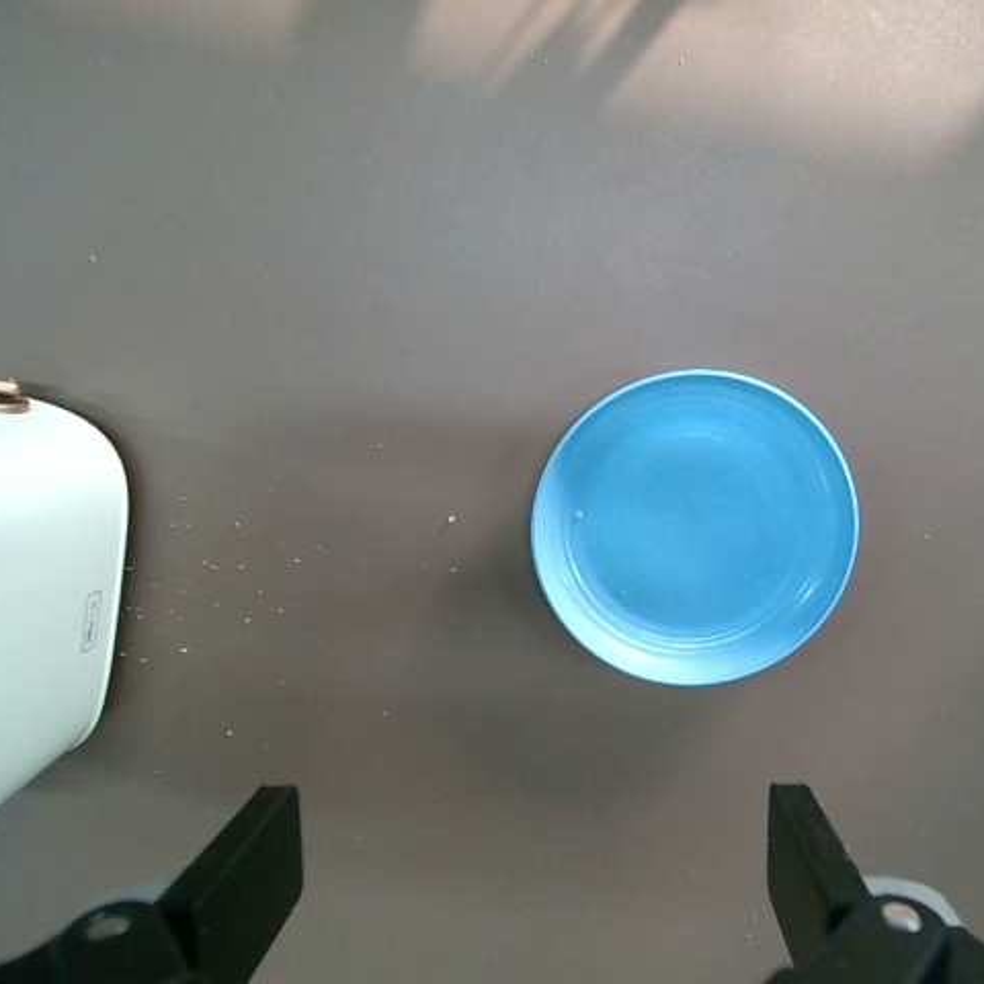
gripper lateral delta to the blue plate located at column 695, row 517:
right by 8 cm
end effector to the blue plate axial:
34 cm
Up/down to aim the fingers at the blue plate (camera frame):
up
